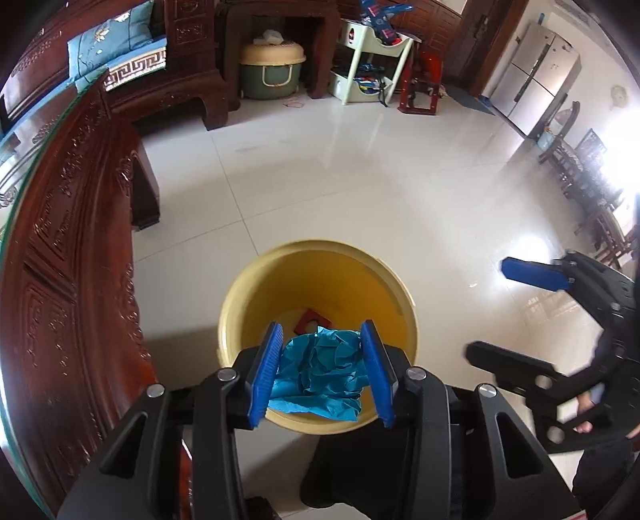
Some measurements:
Input: Can you estimate how far the crumpled blue paper wad at pixel x=318, y=374 is from the spot at x=464, y=403?
Output: ~0.067 m
Input: How much extra distance from the camera does the spot at x=529, y=279 have compared with the crumpled blue paper wad at pixel x=318, y=374?
Output: ~0.022 m
Input: The spot at x=464, y=403 is how far from the camera?
Output: ~0.063 m
Input: the spot at x=367, y=330 further than 0.04 m from cam
Output: yes
Input: Which is farther out, the spot at x=113, y=246 or the spot at x=141, y=194?
Output: the spot at x=141, y=194
